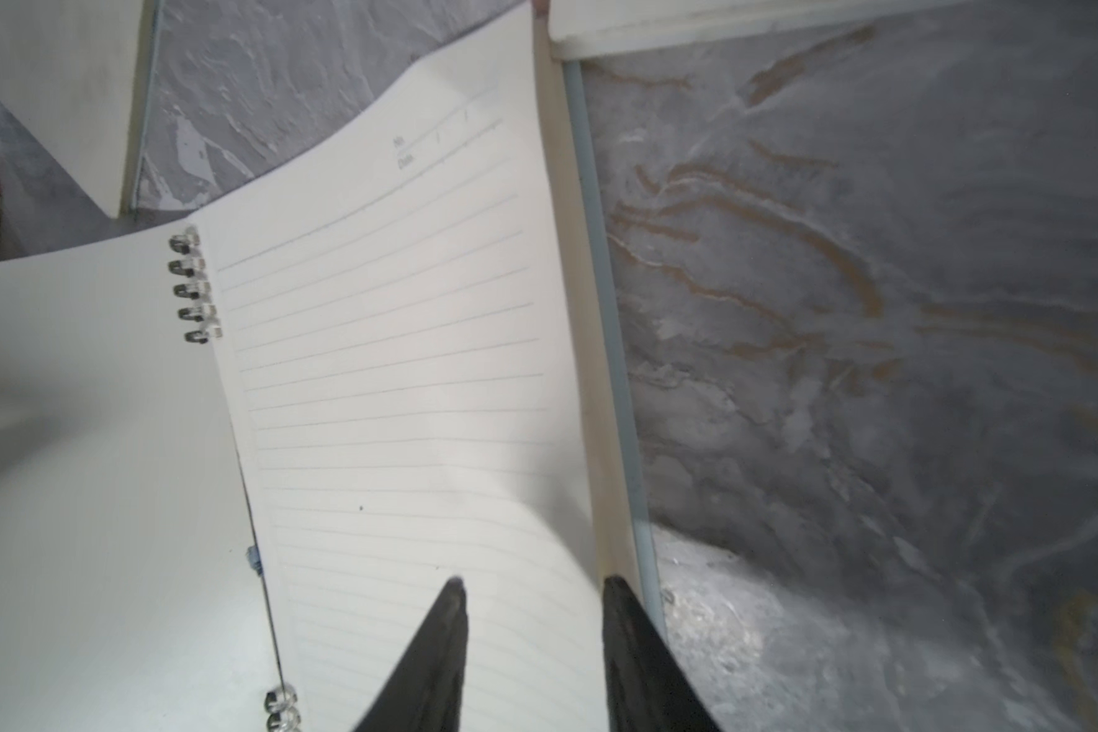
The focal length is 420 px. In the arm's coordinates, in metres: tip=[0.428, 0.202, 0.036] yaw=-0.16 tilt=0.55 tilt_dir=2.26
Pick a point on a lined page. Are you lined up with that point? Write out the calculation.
Lined page: pixel (392, 347)
Where the gripper would land: (580, 546)
Offset right in the picture ≈ -0.065 m
Offset up in the picture ≈ 0.050 m
Picture right, in the arm's axes = (cos(yaw), sin(yaw)) = (cos(-0.16), sin(-0.16)) = (0.987, -0.159)
Picture up, in the arm's axes = (-sin(yaw), cos(yaw)) = (0.159, 0.987)
Move = offset right × picture right + offset up × picture up = -0.065 × (0.987, -0.159) + 0.050 × (0.159, 0.987) = (-0.056, 0.060) m
Goal = tip + move = (0.428, 0.202) + (-0.056, 0.060) = (0.372, 0.262) m
Length of the move = √((-0.056)² + 0.060²) = 0.082 m
Lined up (within 0.02 m)? 0.082 ≥ 0.02, so no
